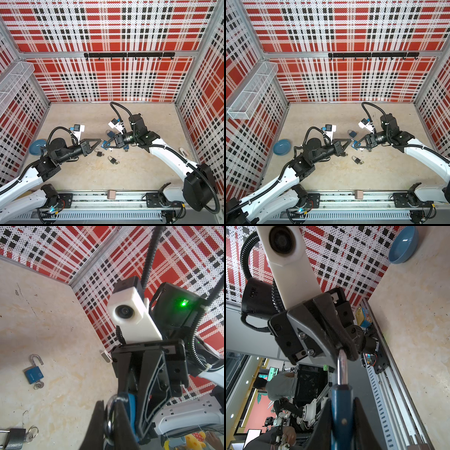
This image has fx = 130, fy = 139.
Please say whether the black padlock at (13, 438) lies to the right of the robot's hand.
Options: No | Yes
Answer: No
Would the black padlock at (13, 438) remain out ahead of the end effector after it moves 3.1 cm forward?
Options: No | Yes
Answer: Yes
